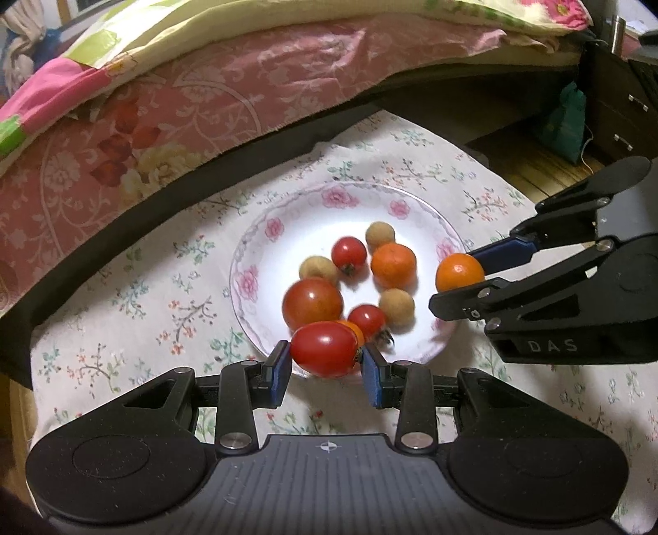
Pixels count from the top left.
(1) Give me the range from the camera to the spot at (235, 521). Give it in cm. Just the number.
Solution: 3.6
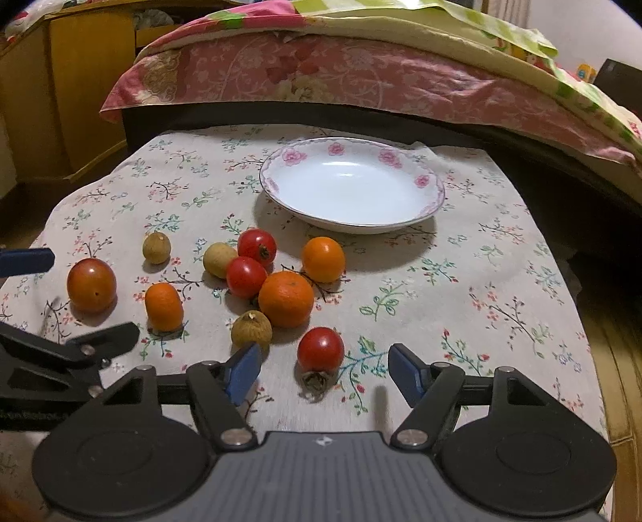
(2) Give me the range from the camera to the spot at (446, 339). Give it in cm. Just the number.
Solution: 19.4
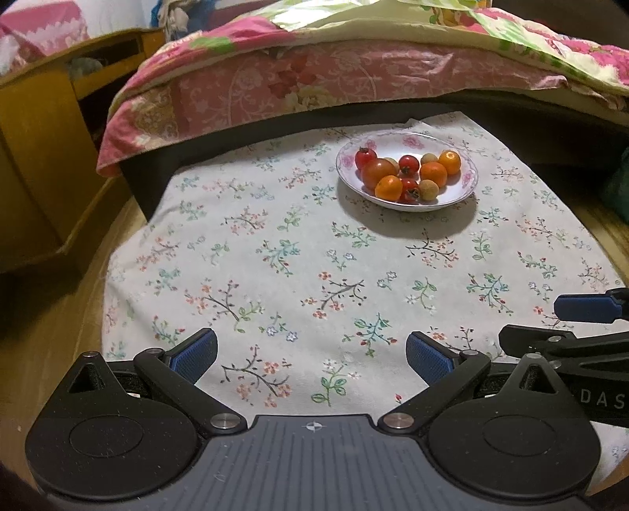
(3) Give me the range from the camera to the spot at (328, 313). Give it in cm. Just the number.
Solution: 25.4
